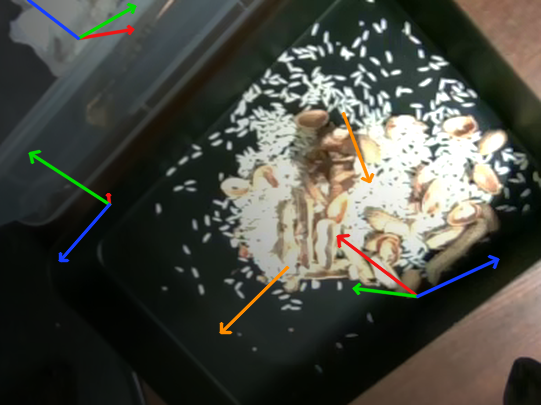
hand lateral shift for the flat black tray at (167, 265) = left: 8.2 centimeters
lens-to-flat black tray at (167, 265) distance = 30.2 centimeters
